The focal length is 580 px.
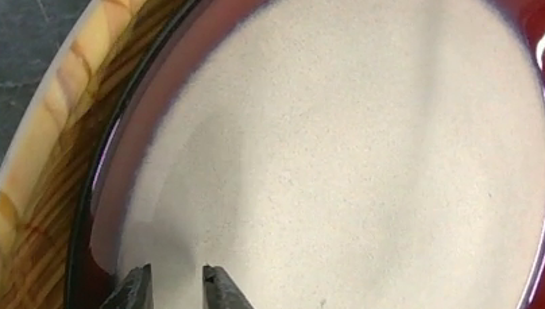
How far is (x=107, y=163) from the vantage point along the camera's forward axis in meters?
0.13

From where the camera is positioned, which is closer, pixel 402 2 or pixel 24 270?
pixel 24 270

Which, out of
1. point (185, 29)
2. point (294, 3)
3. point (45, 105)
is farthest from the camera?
point (294, 3)

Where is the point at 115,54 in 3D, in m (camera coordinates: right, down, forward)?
(-0.034, -0.022, 0.126)

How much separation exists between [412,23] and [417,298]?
0.312ft

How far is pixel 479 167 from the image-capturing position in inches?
8.62

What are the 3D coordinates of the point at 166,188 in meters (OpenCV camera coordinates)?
(-0.028, 0.009, 0.151)

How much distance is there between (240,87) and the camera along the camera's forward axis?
16.0 cm

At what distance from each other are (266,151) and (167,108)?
3.5 centimetres

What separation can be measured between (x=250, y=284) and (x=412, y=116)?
75 millimetres

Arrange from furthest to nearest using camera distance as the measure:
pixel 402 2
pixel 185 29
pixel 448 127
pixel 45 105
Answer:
pixel 448 127, pixel 402 2, pixel 185 29, pixel 45 105

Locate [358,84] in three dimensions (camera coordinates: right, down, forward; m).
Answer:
(0.025, -0.020, 0.184)

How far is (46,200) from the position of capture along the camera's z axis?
0.12 m

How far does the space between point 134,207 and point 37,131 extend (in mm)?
39

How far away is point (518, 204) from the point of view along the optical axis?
233mm

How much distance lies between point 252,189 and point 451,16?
85 mm

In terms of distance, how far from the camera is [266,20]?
16.0 cm

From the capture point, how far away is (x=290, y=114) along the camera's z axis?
0.17 metres

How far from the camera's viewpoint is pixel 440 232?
8.47 inches

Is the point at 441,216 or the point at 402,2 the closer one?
the point at 402,2

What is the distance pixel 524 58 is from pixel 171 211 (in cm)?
13.8

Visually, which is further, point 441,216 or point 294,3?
point 441,216

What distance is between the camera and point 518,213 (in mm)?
234
